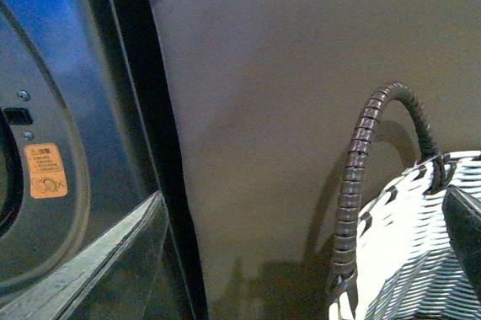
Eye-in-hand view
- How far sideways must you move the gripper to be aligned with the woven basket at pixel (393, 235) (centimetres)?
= 8.5 to the right
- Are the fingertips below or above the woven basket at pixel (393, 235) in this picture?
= above
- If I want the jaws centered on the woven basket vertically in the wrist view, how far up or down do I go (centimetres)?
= 12.9 down
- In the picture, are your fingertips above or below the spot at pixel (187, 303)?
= above
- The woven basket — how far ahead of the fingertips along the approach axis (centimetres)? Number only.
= 9.9
